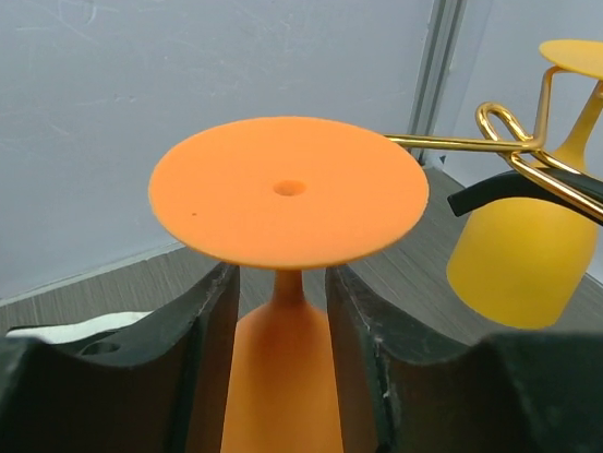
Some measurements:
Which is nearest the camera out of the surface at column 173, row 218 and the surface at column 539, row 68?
The surface at column 173, row 218

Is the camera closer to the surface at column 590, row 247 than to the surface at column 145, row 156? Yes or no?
Yes

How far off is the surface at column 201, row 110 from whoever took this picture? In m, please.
0.488 m

